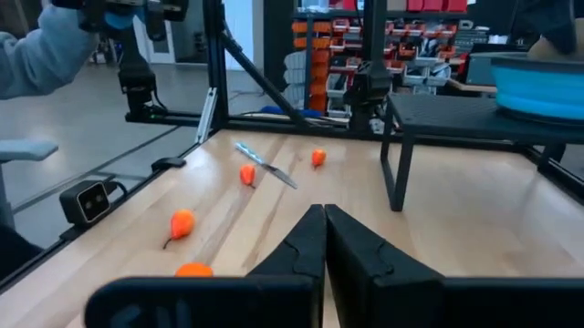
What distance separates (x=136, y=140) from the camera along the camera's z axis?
9.969ft

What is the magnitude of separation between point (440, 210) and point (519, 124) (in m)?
0.16

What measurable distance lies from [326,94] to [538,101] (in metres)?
2.20

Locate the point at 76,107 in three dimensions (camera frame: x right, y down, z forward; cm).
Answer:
(-300.1, -81.3, 403.4)

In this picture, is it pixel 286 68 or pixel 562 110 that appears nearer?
pixel 562 110

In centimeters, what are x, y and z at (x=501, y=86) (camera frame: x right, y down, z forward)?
(30.9, -11.8, 43.3)

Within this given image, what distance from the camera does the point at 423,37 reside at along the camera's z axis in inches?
77.64

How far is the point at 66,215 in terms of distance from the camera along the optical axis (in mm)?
376

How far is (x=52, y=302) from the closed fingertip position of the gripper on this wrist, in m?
0.32

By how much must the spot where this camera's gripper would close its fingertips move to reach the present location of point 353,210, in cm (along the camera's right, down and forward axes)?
(8.0, 4.9, 33.2)

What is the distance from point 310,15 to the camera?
2345mm

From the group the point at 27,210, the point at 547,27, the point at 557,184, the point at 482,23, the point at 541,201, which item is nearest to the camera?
the point at 547,27

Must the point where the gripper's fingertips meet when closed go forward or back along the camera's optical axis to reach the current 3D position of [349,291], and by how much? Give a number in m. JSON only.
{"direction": "back", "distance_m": 0.037}

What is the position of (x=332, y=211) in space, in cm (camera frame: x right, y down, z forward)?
(1.3, 1.5, 9.8)

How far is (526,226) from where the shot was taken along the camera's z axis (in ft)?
1.36

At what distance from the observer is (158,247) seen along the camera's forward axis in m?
0.36

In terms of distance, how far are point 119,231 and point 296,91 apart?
2.44 m

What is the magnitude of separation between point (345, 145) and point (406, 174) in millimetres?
289

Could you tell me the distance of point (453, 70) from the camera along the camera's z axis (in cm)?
203.0

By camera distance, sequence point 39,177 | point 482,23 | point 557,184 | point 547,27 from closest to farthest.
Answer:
point 547,27 → point 557,184 → point 39,177 → point 482,23

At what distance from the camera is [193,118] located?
792 mm

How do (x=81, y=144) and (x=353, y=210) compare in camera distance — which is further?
(x=81, y=144)

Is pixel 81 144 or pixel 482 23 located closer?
pixel 81 144

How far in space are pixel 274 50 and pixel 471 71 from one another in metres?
2.26

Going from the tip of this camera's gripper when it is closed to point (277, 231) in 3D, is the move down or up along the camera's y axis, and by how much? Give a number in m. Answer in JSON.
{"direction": "down", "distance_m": 0.070}

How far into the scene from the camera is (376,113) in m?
0.71

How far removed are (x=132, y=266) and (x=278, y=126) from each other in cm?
49.6
